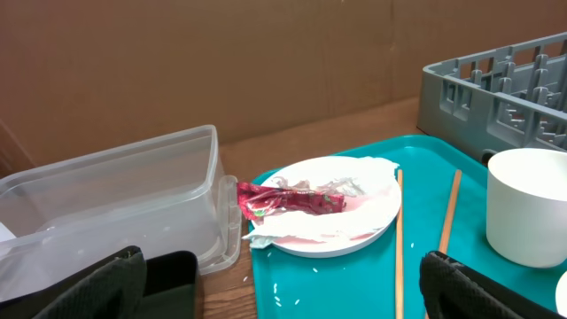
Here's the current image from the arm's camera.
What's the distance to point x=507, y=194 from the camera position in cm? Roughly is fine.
23 centimeters.
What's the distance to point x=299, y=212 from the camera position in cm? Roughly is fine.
32 centimeters.
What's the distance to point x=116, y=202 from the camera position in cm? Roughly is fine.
44 centimeters.
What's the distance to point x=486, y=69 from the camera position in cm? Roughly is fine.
50 centimeters.
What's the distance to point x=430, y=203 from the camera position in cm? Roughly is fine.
34 centimeters.
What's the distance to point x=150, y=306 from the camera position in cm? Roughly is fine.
30 centimeters.
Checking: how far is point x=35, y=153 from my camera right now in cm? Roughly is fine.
59 centimeters.
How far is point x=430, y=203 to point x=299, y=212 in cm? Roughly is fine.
16 centimeters.
